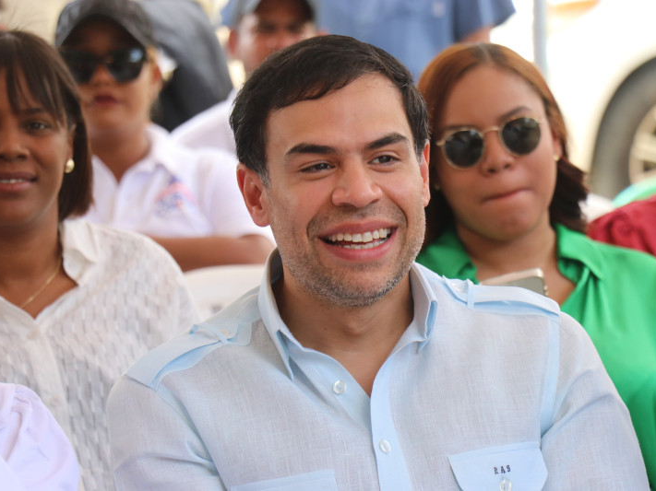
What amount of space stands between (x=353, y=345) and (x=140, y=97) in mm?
3385

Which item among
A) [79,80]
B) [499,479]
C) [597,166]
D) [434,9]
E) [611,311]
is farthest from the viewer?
[597,166]

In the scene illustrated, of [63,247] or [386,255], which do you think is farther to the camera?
[63,247]

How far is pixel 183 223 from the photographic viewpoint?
280 inches

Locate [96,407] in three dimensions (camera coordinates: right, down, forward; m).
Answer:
(-0.56, 0.40, 4.87)

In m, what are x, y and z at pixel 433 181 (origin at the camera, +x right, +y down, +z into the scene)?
(0.29, -0.18, 5.51)

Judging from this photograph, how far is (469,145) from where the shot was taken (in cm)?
522

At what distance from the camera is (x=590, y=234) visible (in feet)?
20.2

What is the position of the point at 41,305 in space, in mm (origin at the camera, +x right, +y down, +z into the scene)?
(-730, 153, 5088)

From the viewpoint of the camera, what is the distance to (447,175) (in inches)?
210

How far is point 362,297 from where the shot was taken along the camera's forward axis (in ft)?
12.6

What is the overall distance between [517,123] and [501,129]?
4 cm

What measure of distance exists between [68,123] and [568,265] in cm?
139

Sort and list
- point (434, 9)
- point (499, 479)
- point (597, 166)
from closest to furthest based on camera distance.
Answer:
point (499, 479)
point (434, 9)
point (597, 166)

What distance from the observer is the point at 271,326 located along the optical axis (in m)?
3.89

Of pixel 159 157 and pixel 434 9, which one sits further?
pixel 434 9

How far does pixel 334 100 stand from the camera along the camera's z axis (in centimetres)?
385

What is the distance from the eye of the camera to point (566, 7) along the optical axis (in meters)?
12.7

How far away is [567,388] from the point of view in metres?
3.82

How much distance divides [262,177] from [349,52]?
0.34 meters

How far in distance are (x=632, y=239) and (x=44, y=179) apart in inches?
73.1

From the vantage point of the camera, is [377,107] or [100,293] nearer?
[377,107]

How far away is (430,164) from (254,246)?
158 cm
